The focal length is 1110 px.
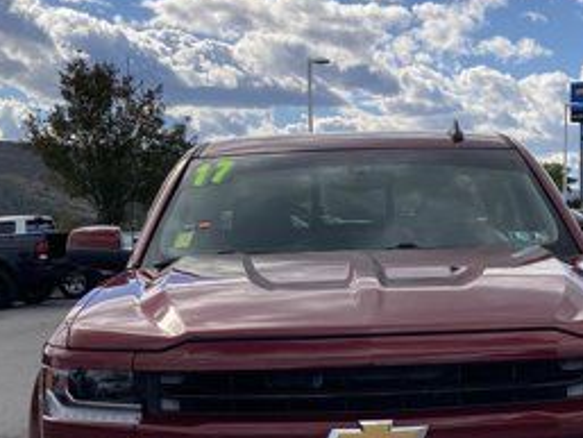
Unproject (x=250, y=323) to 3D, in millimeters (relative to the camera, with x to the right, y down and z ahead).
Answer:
(-109, 280, 2966)

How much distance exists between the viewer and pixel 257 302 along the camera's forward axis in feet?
10.3

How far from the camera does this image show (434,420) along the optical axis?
9.32 feet

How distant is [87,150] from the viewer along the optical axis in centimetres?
3826

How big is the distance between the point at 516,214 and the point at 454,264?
2.98 feet

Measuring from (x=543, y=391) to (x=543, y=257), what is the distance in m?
1.02

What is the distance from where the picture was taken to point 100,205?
3812 cm

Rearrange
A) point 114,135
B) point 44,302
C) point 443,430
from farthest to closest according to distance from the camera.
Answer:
point 114,135 > point 44,302 > point 443,430

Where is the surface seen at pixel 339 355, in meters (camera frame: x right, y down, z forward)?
(0.12, 0.35, 2.85)

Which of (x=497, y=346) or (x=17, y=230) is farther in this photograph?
(x=17, y=230)

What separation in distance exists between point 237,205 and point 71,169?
34.3 metres

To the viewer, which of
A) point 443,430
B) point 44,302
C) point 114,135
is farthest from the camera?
point 114,135

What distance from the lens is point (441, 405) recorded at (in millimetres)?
2874

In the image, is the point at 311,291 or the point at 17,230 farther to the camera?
the point at 17,230

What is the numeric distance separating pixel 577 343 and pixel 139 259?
204cm

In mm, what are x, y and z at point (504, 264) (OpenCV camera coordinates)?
(710, 151, 3661)

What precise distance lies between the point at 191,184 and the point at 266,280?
1.49m

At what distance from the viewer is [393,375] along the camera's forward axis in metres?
2.86

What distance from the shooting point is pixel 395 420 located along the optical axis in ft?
9.34

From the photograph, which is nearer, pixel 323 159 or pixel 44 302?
pixel 323 159

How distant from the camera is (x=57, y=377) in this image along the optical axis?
121 inches

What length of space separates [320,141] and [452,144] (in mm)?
595

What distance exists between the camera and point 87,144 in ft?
126
